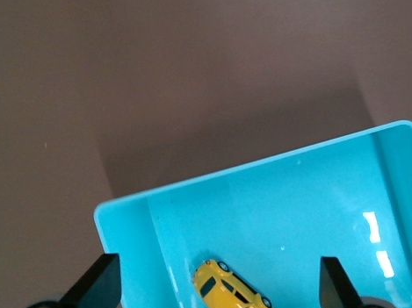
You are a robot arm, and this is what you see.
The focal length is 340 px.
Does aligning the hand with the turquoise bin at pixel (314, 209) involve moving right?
Yes
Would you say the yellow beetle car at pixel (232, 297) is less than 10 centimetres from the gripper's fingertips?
No
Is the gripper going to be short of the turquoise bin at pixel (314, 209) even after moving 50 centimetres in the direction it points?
No
